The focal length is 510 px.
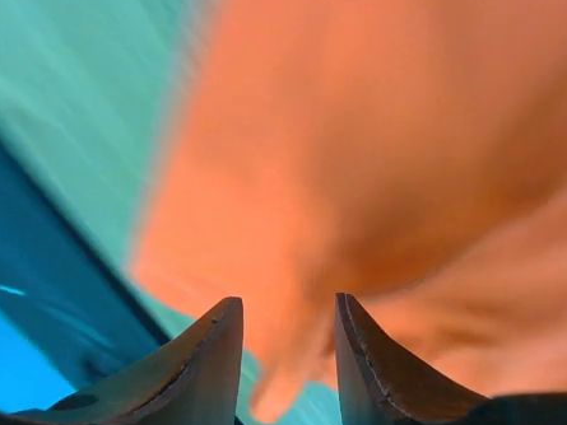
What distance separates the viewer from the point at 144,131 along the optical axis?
0.18m

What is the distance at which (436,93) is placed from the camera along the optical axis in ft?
0.44

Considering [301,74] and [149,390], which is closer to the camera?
[149,390]

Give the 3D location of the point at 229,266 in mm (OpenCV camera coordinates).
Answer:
(-23, 23, 215)

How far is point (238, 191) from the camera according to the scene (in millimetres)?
185

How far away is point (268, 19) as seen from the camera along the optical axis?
139 mm

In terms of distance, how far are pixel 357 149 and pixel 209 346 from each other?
0.259ft

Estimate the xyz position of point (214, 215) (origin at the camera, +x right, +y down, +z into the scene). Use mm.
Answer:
(-27, 1, 198)

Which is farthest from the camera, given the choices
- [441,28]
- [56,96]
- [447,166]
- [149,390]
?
[56,96]

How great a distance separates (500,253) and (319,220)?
0.200 ft

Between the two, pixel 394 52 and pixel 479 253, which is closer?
pixel 394 52

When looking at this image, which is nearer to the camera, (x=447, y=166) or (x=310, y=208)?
(x=447, y=166)

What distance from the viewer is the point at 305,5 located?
0.13m

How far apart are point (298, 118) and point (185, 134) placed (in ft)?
0.15

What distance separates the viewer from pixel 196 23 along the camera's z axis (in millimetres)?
148

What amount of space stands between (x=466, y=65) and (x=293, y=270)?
0.10 metres

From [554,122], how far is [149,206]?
0.498ft

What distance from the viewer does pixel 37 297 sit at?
0.31 meters

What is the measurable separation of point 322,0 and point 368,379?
0.10m

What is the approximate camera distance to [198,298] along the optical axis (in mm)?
241

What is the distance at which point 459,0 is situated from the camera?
0.384 ft

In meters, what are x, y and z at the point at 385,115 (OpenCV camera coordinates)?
(0.029, -0.027, 0.143)

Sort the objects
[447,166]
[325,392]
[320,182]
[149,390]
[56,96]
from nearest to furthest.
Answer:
[149,390], [447,166], [320,182], [56,96], [325,392]
